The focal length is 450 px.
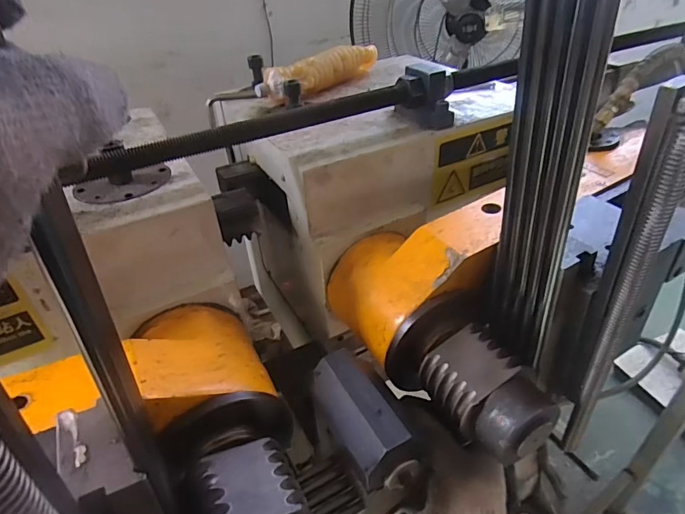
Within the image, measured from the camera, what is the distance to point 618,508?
1.361 metres

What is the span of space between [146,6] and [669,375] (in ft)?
7.297

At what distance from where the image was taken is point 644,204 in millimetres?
287

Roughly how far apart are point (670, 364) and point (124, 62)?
219.6 cm

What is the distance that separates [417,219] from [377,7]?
1304 mm

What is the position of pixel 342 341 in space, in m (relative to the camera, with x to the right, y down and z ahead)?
(0.000, 0.117, 0.624)

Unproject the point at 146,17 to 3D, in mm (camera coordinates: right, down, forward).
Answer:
(-625, -762, 1428)

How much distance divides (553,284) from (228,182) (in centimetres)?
42.8

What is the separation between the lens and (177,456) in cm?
36.2

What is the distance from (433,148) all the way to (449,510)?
0.381 meters

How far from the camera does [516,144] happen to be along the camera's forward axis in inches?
12.70

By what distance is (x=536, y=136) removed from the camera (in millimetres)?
306

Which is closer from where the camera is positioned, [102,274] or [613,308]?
[613,308]

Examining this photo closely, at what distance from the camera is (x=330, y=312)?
56.3 cm

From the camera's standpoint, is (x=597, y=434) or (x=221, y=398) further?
(x=597, y=434)

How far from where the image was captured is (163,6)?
144.1cm

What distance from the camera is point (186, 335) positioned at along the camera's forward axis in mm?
404

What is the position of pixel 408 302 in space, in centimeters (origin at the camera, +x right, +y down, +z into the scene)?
(6.5, 4.5, 44.5)

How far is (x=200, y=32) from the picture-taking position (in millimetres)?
1513

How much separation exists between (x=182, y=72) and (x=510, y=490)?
1.694m

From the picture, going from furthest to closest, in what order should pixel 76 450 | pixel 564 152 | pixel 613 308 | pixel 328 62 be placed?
1. pixel 328 62
2. pixel 613 308
3. pixel 564 152
4. pixel 76 450

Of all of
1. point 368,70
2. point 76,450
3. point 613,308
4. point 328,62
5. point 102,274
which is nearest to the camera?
point 76,450

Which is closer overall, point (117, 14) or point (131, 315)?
point (131, 315)
